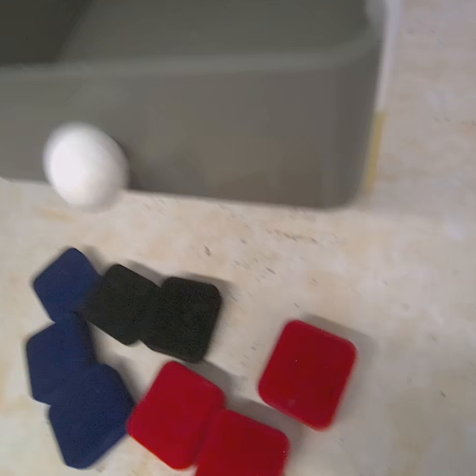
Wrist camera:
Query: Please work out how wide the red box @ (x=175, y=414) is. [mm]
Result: around 50mm
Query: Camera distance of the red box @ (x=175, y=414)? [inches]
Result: around 9.4in
